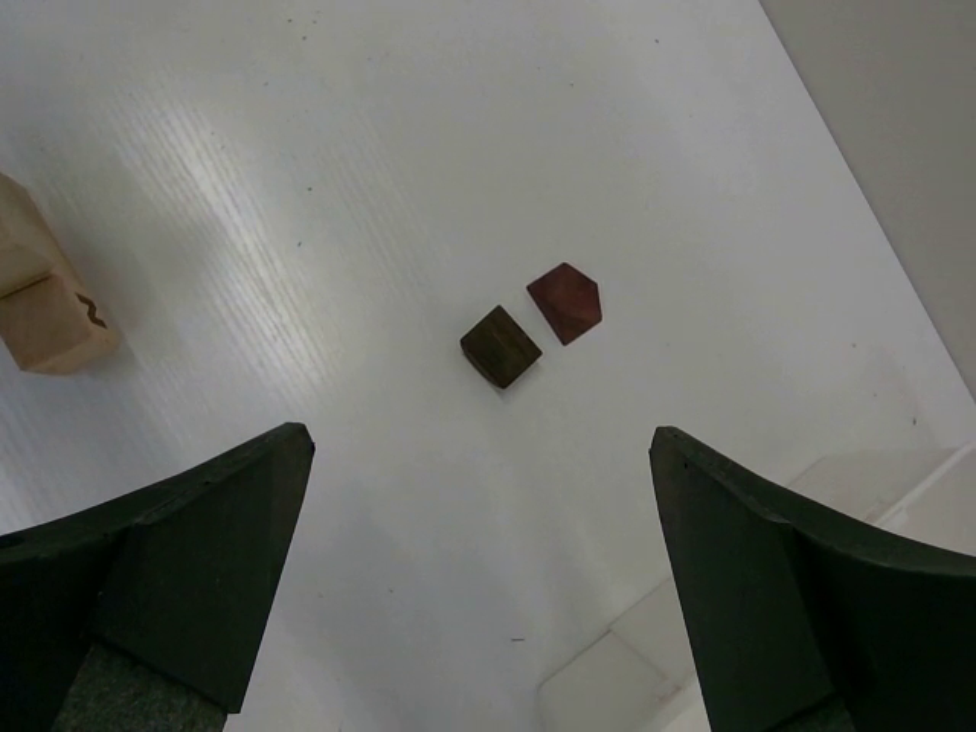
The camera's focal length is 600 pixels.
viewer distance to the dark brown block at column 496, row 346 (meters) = 0.317
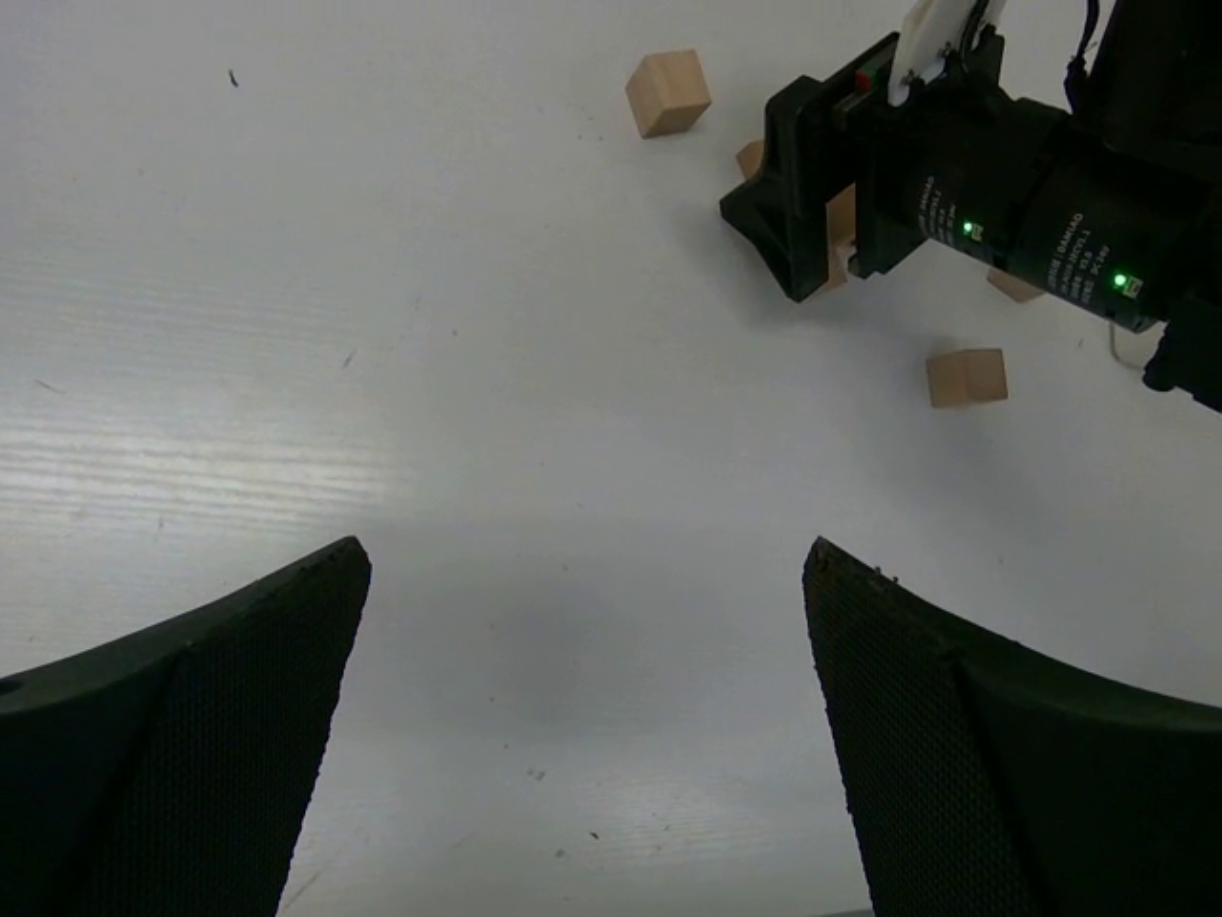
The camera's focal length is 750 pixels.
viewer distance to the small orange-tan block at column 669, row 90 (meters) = 0.373
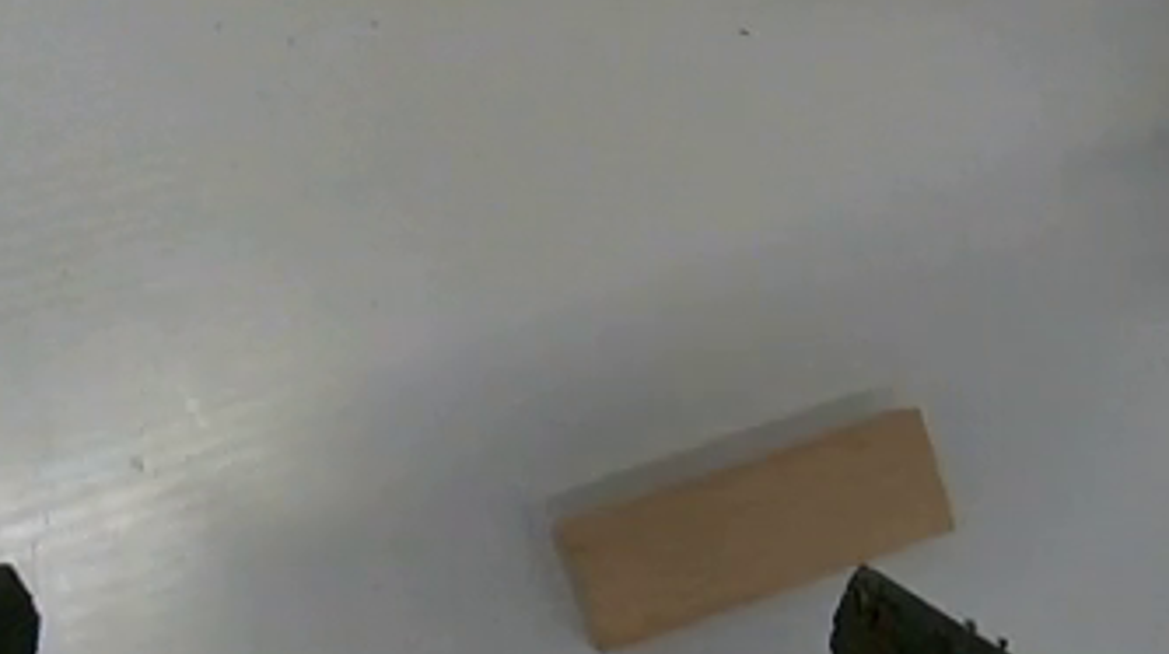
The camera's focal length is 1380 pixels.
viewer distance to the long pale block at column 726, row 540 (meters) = 0.315
